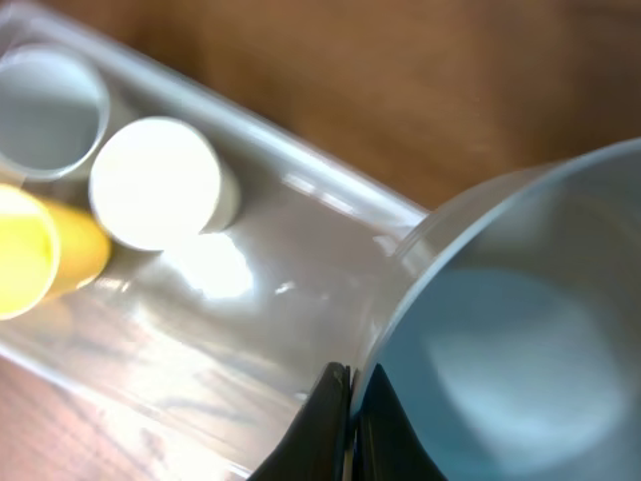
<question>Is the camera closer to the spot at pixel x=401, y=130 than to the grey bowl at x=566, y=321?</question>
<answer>no</answer>
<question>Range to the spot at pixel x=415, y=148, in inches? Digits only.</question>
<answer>13.7</answer>
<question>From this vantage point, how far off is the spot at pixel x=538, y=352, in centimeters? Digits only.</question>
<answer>12.9</answer>
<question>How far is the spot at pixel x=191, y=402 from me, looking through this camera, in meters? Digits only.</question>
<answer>0.358</answer>
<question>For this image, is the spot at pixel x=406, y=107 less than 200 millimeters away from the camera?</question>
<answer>no</answer>
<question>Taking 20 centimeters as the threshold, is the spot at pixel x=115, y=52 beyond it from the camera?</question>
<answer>yes</answer>
